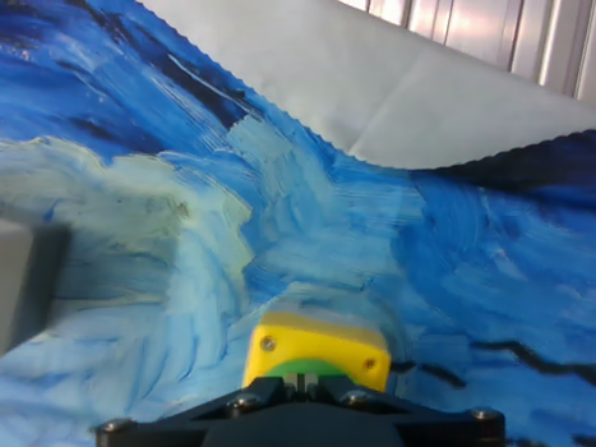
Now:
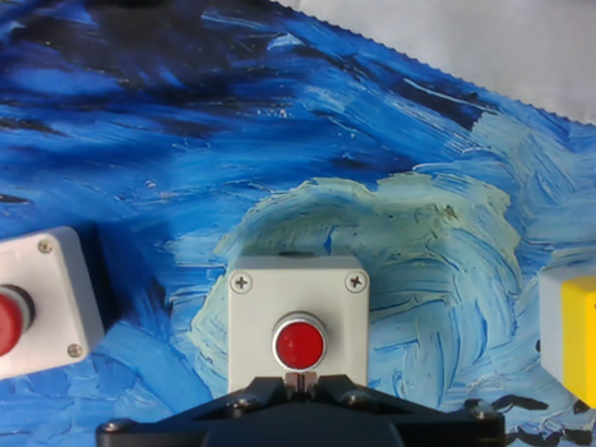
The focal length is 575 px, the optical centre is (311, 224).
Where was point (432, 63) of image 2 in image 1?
[201, 46]
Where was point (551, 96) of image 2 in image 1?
[323, 117]
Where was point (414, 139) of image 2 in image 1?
[166, 123]
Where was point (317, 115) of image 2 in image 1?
[62, 67]
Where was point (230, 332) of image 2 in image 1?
out of view
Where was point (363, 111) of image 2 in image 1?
[115, 77]
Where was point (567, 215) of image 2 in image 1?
[313, 249]
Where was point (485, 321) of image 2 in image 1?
[198, 337]
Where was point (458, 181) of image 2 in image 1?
[200, 181]
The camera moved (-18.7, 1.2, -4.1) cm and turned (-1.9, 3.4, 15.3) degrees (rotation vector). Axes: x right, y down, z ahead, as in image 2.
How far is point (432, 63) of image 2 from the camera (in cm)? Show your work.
In image 1: (201, 46)
Lens distortion: small
Corrected for the turn = (201, 46) rotated by (1.9, -3.4, -15.3) degrees = (117, 63)
Disparity in x = 117 - 432 = -315 px
Pixels from centre = 117 - 311 = -194 px
Depth = (focal length × move right - pixels from centre × move ahead) / disparity = (575 × (-18.7) - (-194) × (-4.1)) / (-315) = (-10752.5 - 795.4) / (-315) = -11547.9 / (-315) = 36.7 cm
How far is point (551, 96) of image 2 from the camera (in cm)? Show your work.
In image 1: (323, 117)
Lens distortion: small
Corrected for the turn = (323, 117) rotated by (1.9, -3.4, -15.3) degrees = (258, 102)
Disparity in x = 258 - 551 = -293 px
Pixels from centre = 258 - 311 = -53 px
Depth = (focal length × move right - pixels from centre × move ahead) / disparity = (575 × (-18.7) - (-53) × (-4.1)) / (-293) = (-10752.5 - 217.3) / (-293) = -10969.8 / (-293) = 37.4 cm
